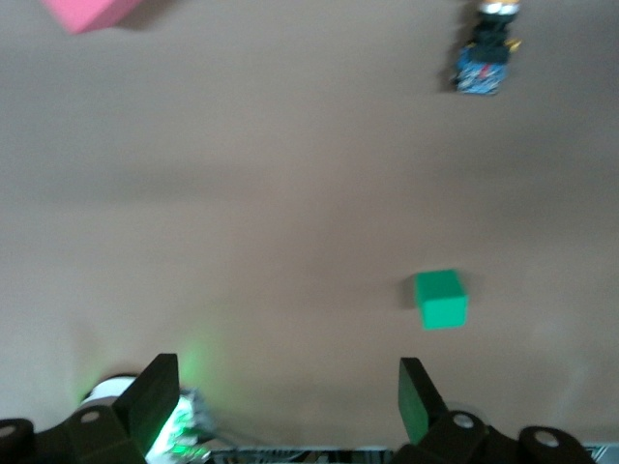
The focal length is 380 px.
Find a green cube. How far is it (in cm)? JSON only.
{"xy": [441, 297], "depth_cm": 43.3}
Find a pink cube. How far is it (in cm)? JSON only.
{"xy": [78, 16], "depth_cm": 26.6}
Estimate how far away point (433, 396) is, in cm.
11.9
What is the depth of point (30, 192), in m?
0.41
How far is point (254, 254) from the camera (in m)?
0.46
